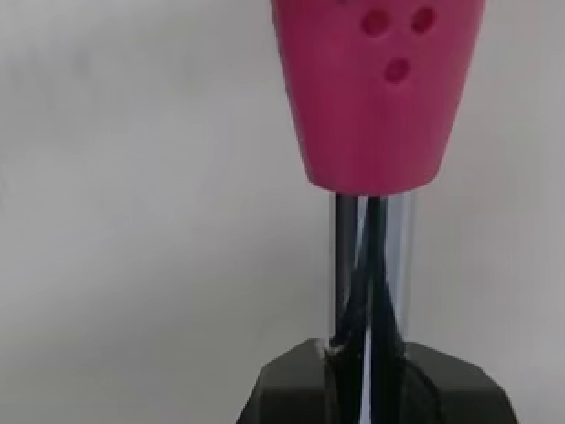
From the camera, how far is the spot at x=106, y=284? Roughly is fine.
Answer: approximately 14 centimeters
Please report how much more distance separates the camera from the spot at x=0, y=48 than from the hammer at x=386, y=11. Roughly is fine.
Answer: approximately 8 centimeters
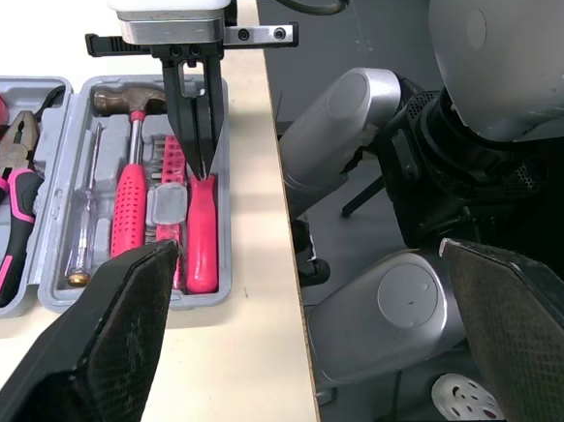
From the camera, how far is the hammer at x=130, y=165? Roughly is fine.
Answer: approximately 28 centimeters
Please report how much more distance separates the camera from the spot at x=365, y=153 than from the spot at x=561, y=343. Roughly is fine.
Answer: approximately 39 centimeters
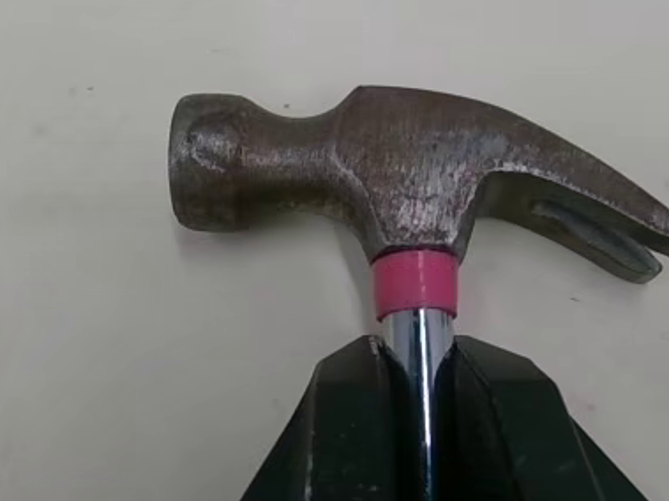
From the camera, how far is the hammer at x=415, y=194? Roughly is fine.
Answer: approximately 10 centimeters
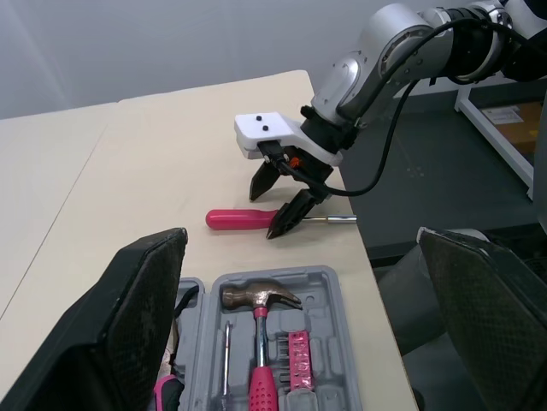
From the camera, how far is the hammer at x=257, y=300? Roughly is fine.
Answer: approximately 30 centimeters
